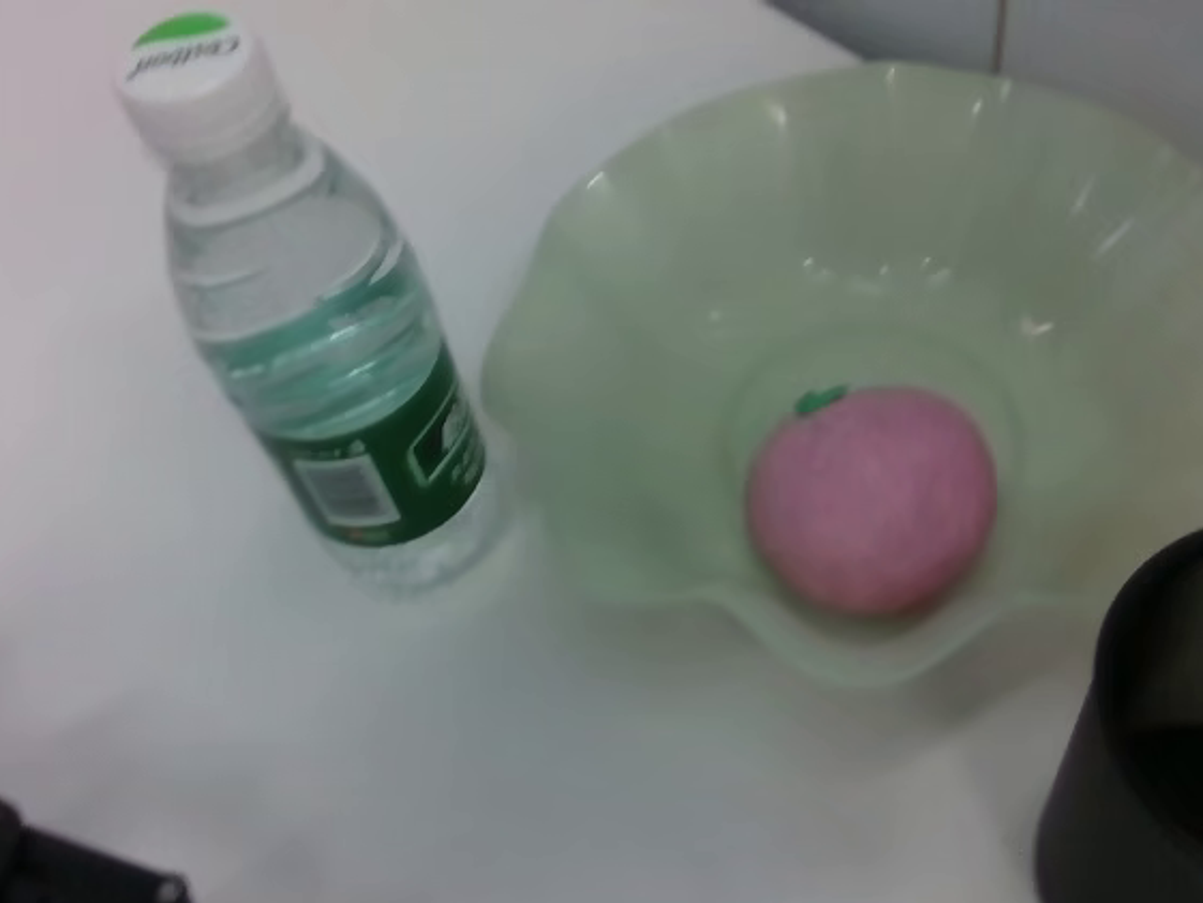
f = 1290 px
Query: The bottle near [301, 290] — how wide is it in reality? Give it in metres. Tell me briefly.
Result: 0.056 m wide.
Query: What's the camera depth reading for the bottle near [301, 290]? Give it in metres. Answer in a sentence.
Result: The bottle near [301, 290] sits about 0.304 m away.
